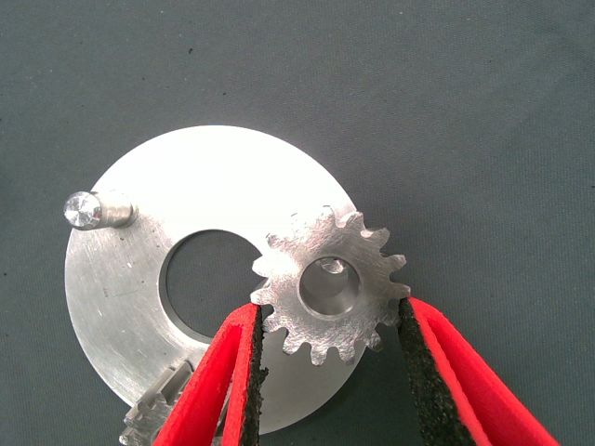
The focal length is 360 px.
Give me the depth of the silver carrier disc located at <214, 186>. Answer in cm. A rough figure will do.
15
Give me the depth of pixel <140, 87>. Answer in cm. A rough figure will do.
15
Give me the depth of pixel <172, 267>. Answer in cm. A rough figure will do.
16
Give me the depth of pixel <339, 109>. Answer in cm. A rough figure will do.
15
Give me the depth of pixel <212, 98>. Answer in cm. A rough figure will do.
15
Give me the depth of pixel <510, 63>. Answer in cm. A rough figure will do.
15
